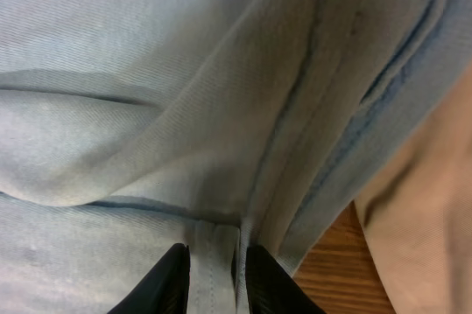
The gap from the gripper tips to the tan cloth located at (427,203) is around 7.2 cm.
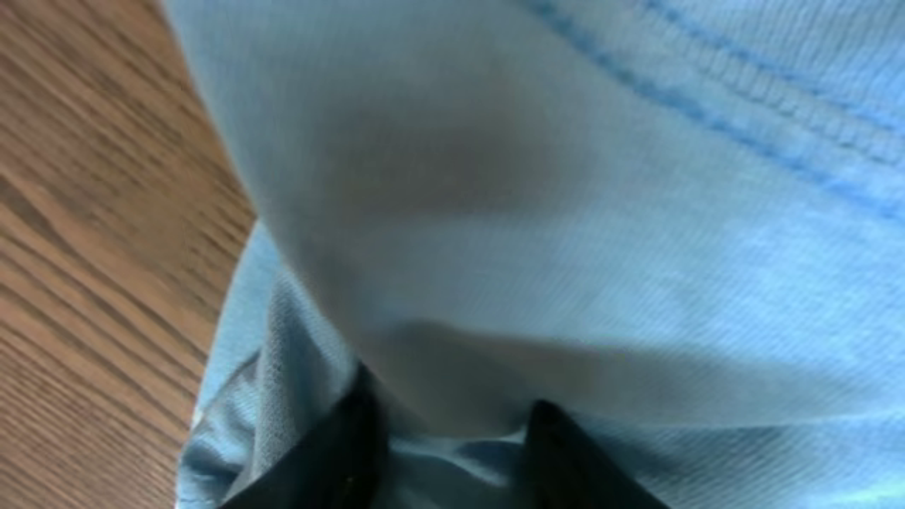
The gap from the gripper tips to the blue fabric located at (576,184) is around 5.5 cm.
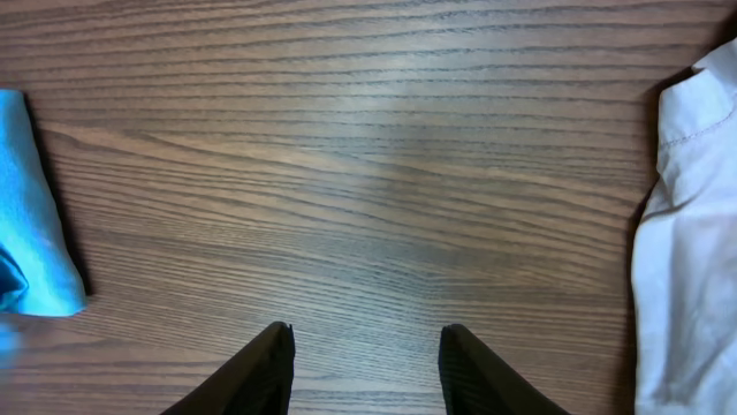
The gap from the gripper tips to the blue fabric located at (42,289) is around 27.5 cm.
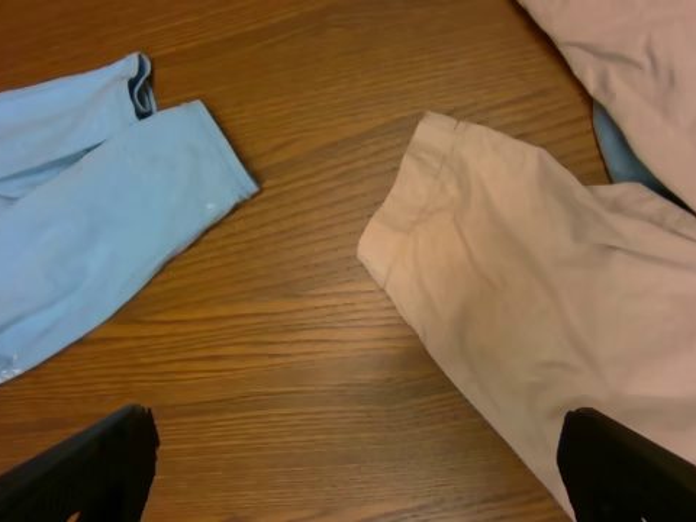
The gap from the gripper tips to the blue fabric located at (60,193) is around 37.2 cm.
